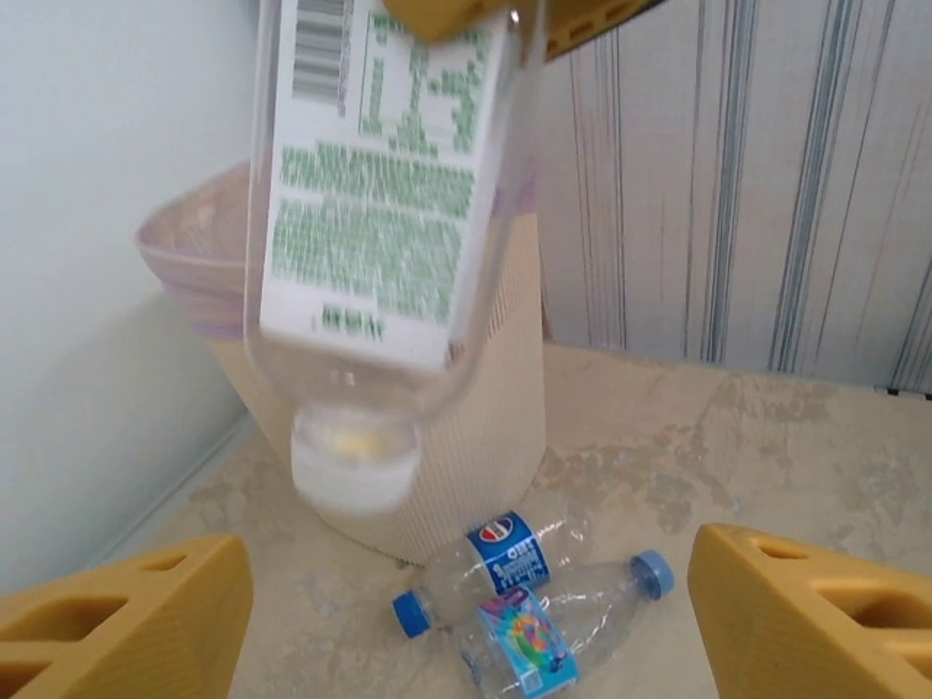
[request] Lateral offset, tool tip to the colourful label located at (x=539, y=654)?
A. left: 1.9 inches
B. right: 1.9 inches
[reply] B. right: 1.9 inches
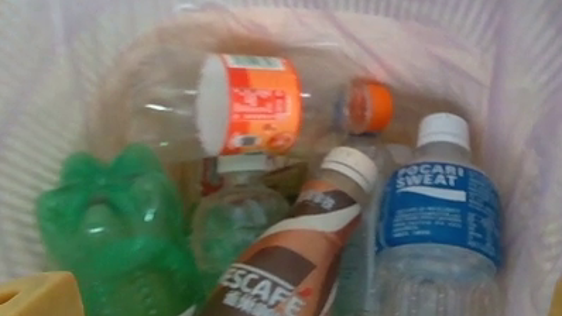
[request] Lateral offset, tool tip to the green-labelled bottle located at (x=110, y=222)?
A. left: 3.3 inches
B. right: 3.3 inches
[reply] A. left: 3.3 inches
